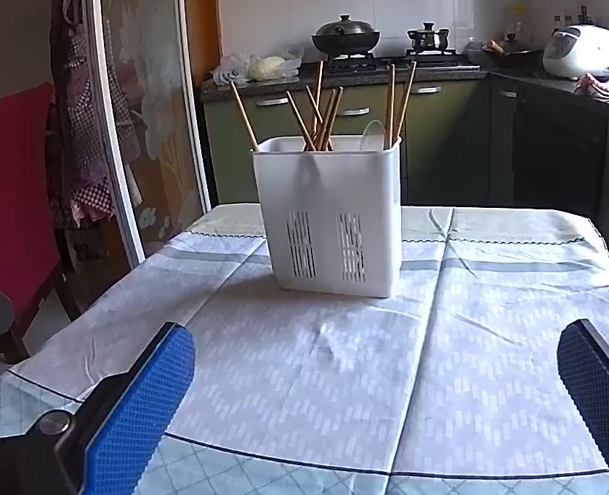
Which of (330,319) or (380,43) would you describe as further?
(380,43)

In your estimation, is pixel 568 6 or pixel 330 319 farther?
pixel 568 6

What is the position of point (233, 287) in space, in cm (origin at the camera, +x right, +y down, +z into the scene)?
(-8.2, 4.6, 51.3)

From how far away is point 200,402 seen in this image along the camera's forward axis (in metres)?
0.351

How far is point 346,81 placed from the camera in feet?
5.757

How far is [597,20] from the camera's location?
1.500m

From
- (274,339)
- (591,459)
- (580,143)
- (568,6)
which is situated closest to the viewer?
(591,459)

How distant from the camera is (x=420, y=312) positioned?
42.3 cm

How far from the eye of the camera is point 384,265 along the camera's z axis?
435 mm

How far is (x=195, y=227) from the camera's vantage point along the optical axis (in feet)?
2.221

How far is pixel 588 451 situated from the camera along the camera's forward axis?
0.239 meters

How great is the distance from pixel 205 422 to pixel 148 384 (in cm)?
26.3

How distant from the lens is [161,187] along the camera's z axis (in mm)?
1387

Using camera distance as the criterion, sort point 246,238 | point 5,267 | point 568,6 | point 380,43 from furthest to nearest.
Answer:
point 380,43 → point 568,6 → point 5,267 → point 246,238

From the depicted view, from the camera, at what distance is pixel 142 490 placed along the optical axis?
0.886 feet

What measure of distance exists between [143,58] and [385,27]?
1.419m

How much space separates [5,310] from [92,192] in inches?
53.34

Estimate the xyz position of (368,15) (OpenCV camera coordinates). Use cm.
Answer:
(30.7, -121.5, 211.6)

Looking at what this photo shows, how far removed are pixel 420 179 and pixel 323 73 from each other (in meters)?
0.650

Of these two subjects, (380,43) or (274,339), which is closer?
(274,339)

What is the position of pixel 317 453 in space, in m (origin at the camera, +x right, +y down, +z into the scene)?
(0.005, 0.145, 0.291)

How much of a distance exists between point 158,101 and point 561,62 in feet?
4.698

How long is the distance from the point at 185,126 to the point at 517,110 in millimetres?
1299
